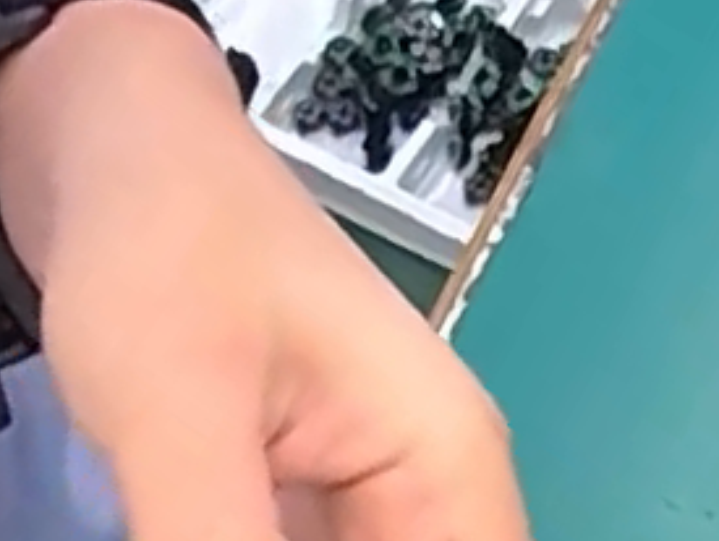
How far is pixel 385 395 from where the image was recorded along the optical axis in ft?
0.699

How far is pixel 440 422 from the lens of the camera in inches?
8.38

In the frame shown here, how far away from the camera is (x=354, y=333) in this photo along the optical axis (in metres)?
0.217

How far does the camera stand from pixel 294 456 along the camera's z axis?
0.214 metres

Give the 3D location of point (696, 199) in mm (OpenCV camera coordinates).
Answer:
(178, -37, 801)

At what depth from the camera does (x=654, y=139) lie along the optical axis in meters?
0.812

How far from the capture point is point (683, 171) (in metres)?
0.805

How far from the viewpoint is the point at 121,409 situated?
0.200 meters

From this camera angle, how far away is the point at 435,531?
0.206 metres

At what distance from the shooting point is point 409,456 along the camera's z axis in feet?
0.686

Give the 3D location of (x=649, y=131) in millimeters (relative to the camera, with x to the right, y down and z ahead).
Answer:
(155, -74, 815)
